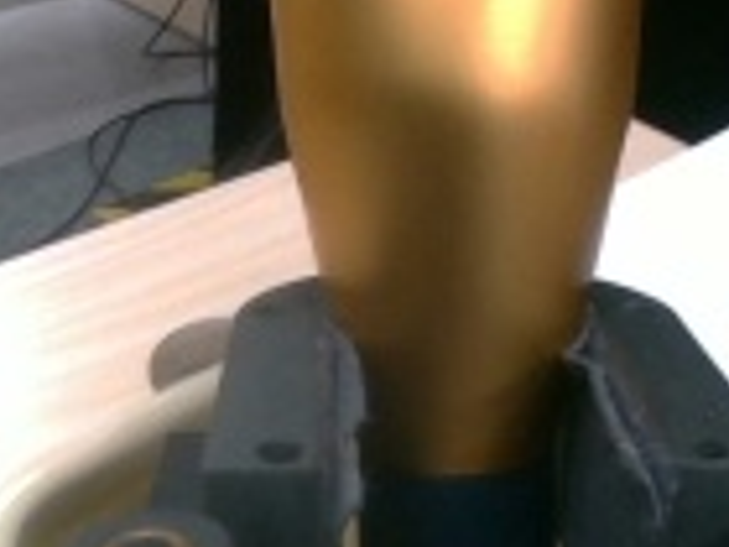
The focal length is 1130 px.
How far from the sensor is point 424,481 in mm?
92

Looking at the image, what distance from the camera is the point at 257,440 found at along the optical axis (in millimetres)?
75

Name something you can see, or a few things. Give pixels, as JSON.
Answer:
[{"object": "brush", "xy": [450, 169]}]

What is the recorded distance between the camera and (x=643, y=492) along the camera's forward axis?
0.075 meters

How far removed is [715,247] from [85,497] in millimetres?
304

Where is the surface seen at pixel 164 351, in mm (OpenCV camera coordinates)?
(-58, 23, 326)

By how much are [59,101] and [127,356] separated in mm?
1536

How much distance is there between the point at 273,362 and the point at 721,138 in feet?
1.277

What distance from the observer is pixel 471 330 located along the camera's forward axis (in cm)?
8.2

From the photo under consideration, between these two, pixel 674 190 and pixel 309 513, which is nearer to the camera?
pixel 309 513

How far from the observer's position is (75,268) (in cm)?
35.6

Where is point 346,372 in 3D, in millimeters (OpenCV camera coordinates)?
(-1, 8, 88)

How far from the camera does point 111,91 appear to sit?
6.026 ft

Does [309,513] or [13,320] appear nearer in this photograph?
[309,513]

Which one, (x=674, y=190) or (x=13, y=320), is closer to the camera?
(x=13, y=320)

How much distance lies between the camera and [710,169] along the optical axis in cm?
41.9

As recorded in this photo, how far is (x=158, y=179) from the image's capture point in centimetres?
168.2

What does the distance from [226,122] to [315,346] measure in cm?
131.5
